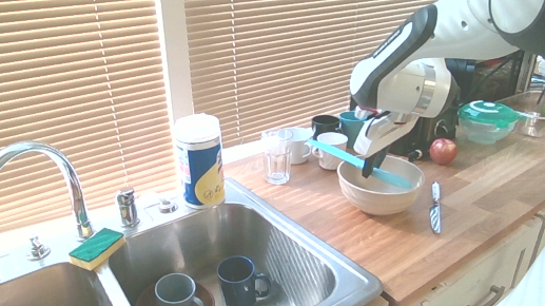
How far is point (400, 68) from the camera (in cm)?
66.0
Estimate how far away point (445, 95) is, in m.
0.72
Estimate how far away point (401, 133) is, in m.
0.94
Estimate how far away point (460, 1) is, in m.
0.54
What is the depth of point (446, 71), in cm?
73.8
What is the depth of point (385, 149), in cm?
95.2
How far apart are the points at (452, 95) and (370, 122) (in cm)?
15.6
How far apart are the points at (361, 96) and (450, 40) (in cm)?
20.2
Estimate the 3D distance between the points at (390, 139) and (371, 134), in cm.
9.7
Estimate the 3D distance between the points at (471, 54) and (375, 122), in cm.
29.6
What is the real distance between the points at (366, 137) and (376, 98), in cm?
13.5
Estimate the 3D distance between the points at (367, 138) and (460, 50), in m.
0.31
